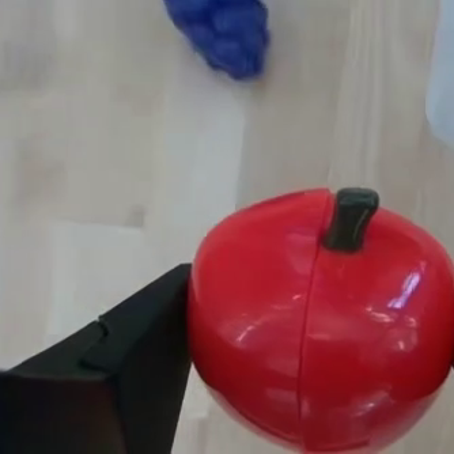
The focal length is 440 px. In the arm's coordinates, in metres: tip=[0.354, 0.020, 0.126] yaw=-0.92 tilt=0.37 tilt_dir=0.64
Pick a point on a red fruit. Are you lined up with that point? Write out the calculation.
Red fruit: at (324, 286)
Where the gripper would land: (327, 290)
Gap right in the image ≈ -0.004 m
Gap up in the image ≈ 0.005 m
Image right, in the arm's axes = (cos(yaw), sin(yaw)) = (cos(-0.92), sin(-0.92)) = (0.606, -0.796)
Image up, in the arm's axes = (-sin(yaw), cos(yaw)) = (0.796, 0.606)
Move = gap right × image right + gap up × image up = -0.004 × (0.606, -0.796) + 0.005 × (0.796, 0.606) = (0.002, 0.006) m
New position = tip + move = (0.354, 0.020) + (0.002, 0.006) = (0.356, 0.026) m
Distance to move = √(0.002² + 0.006²) = 0.006 m
Lined up (within 0.02 m)? 0.006 < 0.02, so yes
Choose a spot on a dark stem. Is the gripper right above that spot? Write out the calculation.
Dark stem: at (356, 201)
Where the gripper would land: (327, 290)
Gap right in the image ≈ 0.003 m
Gap up in the image ≈ 0.020 m
Image right, in the arm's axes = (cos(yaw), sin(yaw)) = (cos(-0.92), sin(-0.92)) = (0.606, -0.796)
Image up, in the arm's axes = (-sin(yaw), cos(yaw)) = (0.796, 0.606)
Move = gap right × image right + gap up × image up = 0.003 × (0.606, -0.796) + 0.020 × (0.796, 0.606) = (0.018, 0.010) m
New position = tip + move = (0.354, 0.020) + (0.018, 0.010) = (0.372, 0.030) m
Distance to move = √(0.018² + 0.010²) = 0.021 m
Lined up (within 0.02 m)? 0.021 ≥ 0.02, so no
